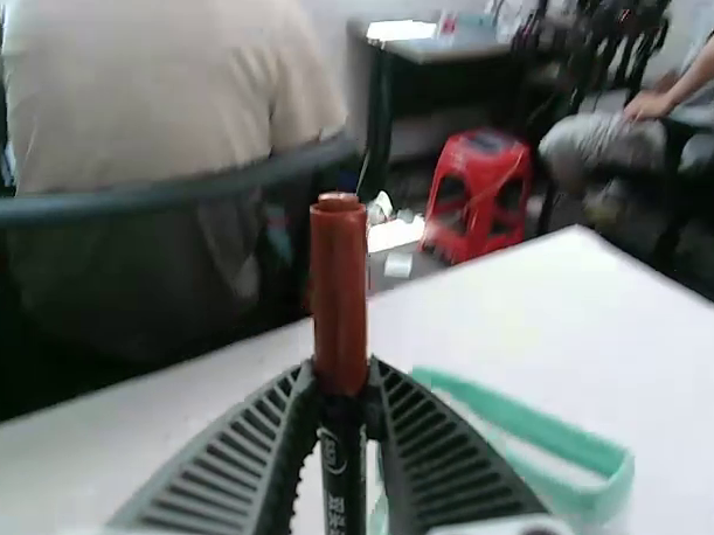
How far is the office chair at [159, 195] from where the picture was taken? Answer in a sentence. The office chair at [159, 195] has a depth from the camera of 50.6 centimetres.
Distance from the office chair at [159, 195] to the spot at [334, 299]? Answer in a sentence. Taking depth into account, the spot at [334, 299] and the office chair at [159, 195] are 43.9 centimetres apart.
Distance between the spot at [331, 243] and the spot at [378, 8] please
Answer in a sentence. In the real scene, the spot at [331, 243] and the spot at [378, 8] are separated by 226.3 centimetres, point to point.
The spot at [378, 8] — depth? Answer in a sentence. Measured from the camera, the spot at [378, 8] is 212.6 centimetres away.
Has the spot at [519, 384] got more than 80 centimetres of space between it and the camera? no
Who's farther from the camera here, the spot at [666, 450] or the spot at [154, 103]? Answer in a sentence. Comparing the spot at [666, 450] with the spot at [154, 103], the object at greater depth is the spot at [154, 103].
